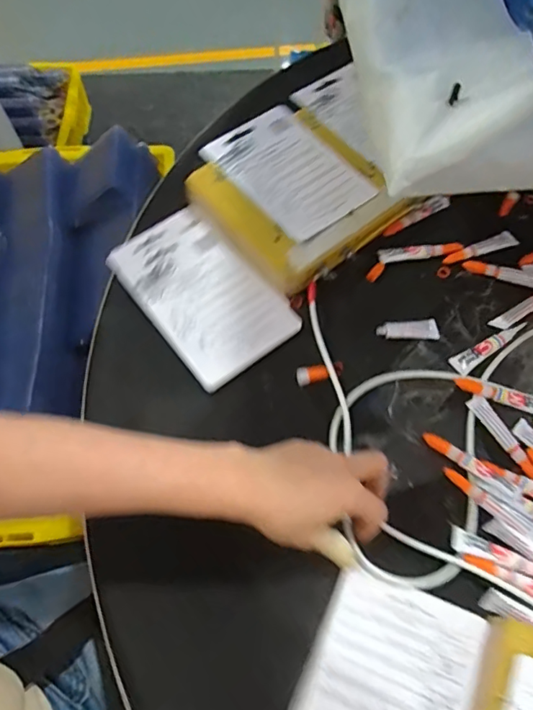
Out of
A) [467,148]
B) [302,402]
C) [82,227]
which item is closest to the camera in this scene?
[467,148]

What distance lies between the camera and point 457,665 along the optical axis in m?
0.383

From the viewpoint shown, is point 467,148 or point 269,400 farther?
point 269,400

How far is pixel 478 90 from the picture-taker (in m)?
0.378

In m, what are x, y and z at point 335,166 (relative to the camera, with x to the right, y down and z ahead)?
(0.074, -0.203, 0.570)

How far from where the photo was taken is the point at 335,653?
15.33 inches

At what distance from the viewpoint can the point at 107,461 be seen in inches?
12.88

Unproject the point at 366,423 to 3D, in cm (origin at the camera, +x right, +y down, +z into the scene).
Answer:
(9.1, 6.1, 47.6)

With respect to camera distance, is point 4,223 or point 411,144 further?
point 4,223

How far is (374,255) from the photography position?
558 millimetres

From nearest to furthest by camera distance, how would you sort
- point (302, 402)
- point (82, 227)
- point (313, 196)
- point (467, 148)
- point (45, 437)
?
point (45, 437)
point (467, 148)
point (302, 402)
point (313, 196)
point (82, 227)

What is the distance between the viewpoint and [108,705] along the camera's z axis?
0.436 m

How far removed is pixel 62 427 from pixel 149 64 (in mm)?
1768

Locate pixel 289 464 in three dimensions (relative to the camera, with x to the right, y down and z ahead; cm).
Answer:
(1.6, 7.7, 37.0)

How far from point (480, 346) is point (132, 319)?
0.342 m

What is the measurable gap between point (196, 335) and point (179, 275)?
76 millimetres

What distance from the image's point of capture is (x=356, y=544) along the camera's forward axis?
0.420m

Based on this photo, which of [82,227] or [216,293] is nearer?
[216,293]

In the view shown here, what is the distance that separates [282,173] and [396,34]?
169 mm

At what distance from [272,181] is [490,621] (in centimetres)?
44.5

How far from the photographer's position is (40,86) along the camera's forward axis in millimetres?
1432

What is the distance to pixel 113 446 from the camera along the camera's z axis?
1.103 ft

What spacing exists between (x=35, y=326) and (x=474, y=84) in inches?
23.33
